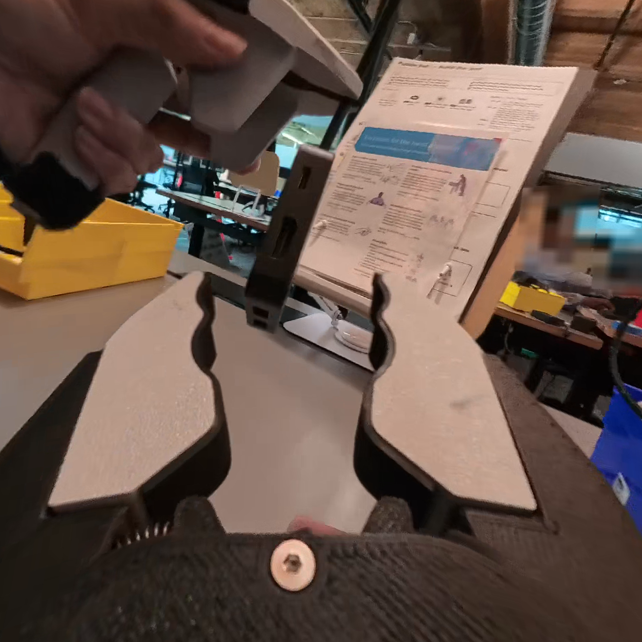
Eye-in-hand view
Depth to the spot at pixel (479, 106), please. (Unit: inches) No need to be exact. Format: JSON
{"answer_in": 22}
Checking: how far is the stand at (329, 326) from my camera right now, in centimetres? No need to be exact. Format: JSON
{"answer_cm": 69}
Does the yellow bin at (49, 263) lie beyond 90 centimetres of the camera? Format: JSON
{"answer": false}
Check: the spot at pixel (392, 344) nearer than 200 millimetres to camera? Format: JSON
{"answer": true}
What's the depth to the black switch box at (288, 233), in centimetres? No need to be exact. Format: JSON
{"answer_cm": 13}
